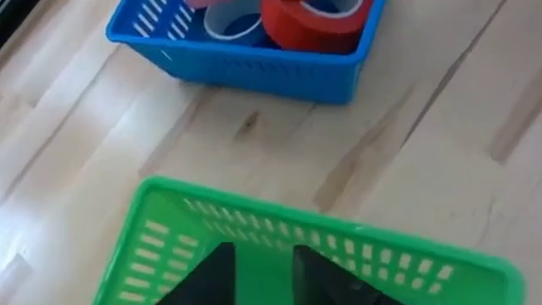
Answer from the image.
Q1. In a left-to-right mirrored copy of this picture, which half holds the part of the green basket at (x=458, y=284): right or left?
A: right
B: left
A1. B: left

Q2. If the robot turns its camera a little to the right, does the green basket at (x=458, y=284) move toward the middle of the view?
A: yes
B: no
A2. A: yes

